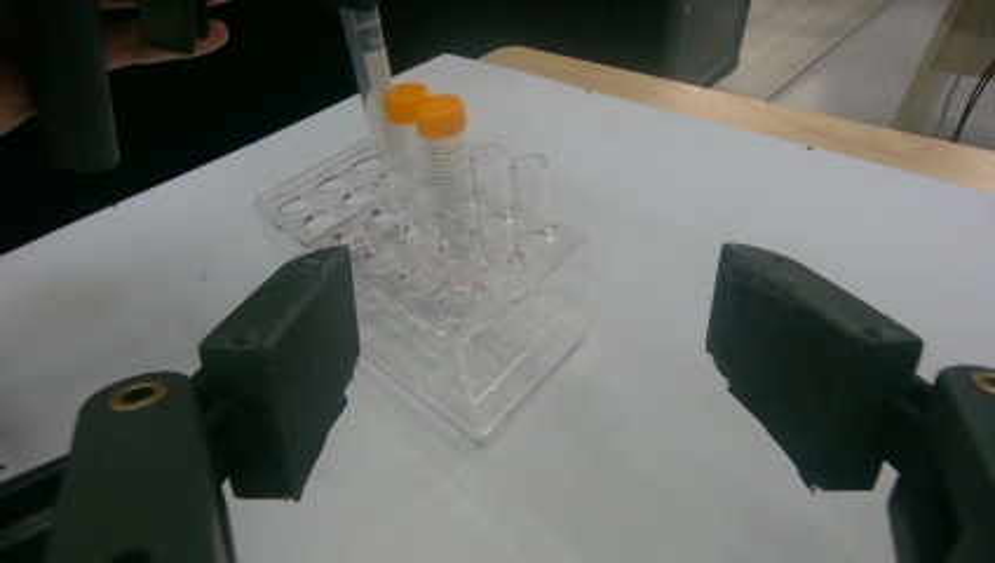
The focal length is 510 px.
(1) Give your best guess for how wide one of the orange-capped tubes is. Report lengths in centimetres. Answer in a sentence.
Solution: From the image, the width of one of the orange-capped tubes is estimated at 2 cm.
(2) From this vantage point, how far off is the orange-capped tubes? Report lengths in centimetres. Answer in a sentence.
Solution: From the viewpoint of this photo, the orange-capped tubes are 21 cm away.
